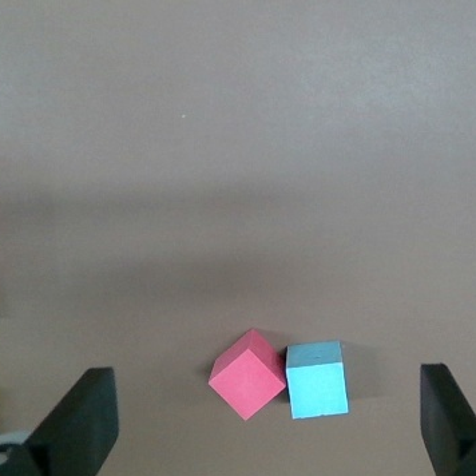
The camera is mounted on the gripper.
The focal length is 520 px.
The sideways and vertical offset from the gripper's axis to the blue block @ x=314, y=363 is 2.6cm to the right and 18.0cm down.
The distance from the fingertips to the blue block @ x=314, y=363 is 42.1cm.
